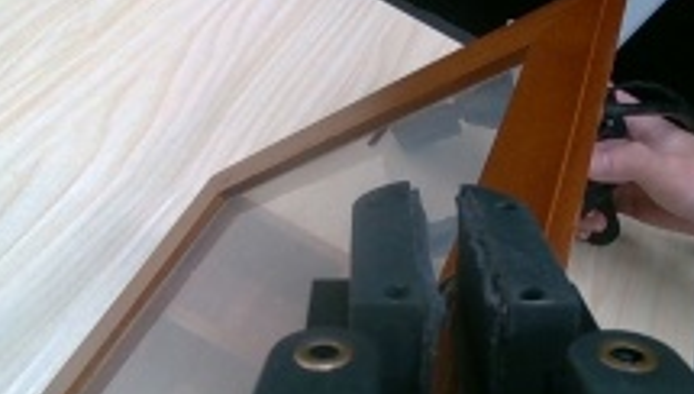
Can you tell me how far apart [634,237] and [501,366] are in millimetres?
436

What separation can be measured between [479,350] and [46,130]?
13.73 inches

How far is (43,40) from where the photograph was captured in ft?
1.375

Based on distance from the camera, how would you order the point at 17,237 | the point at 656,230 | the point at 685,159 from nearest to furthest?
1. the point at 17,237
2. the point at 685,159
3. the point at 656,230

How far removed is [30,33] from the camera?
41.9cm

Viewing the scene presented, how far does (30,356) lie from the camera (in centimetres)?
30.6

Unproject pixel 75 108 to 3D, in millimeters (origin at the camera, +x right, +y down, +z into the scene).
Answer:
(-151, -50, 396)

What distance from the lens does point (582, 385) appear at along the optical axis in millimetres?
68

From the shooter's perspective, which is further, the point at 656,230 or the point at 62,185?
the point at 656,230

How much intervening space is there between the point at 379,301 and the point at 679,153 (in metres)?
0.343

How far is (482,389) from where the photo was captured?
83mm

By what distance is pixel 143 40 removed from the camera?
445mm

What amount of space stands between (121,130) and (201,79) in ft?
0.222

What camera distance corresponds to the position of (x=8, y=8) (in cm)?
42.6

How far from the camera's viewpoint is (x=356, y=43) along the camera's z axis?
1.668 ft

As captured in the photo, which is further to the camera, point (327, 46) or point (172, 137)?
point (327, 46)

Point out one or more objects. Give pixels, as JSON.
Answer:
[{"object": "glass pane", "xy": [282, 250]}]

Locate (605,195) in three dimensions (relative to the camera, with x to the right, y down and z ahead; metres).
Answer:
(0.142, -0.001, 0.379)
